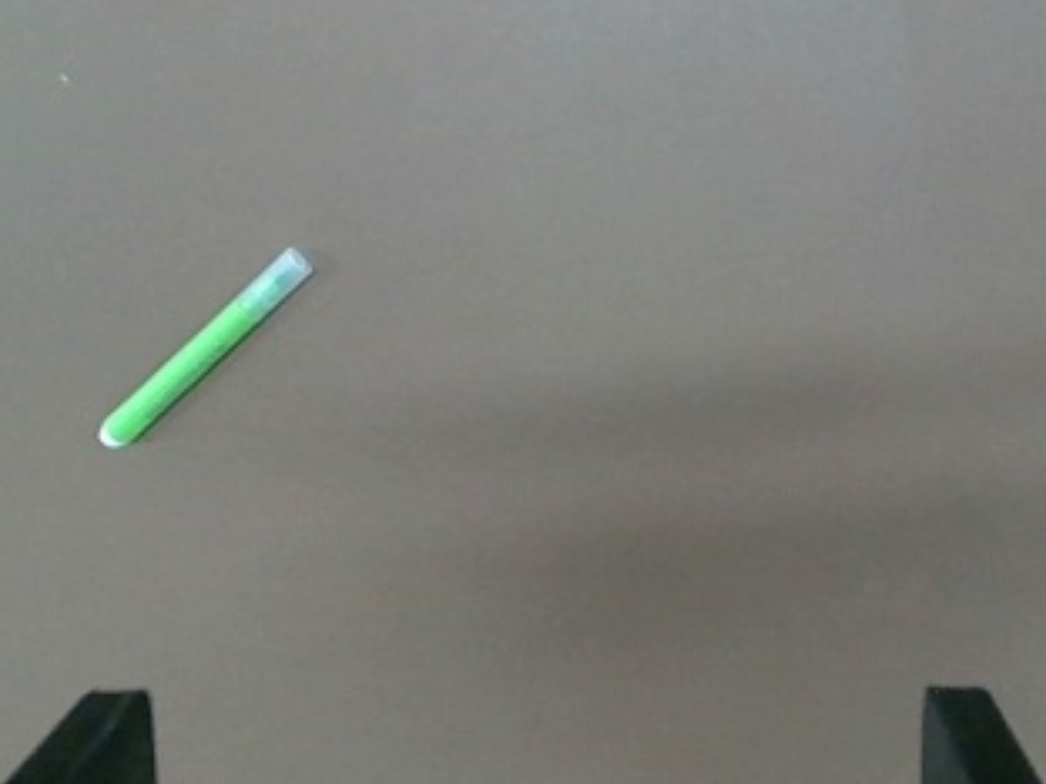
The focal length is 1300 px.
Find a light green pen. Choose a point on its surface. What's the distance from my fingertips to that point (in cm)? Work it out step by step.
Where the fingertips would meet: pixel (542, 716), depth ≈ 16.4 cm
Light green pen: pixel (179, 376), depth ≈ 61.1 cm
Forward = object depth − fingertip depth = 61.1 − 16.4 = 44.7 cm
Right of the fingertips ≈ -19.9 cm
Down from the fingertips ≈ 0.9 cm
Straight-line distance = √(forward² + right² + down²) = √(44.7² + (-19.9)² + 0.9²) = 48.9 cm
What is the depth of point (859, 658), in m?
0.601
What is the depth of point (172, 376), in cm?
61.1
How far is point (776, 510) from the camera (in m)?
0.598
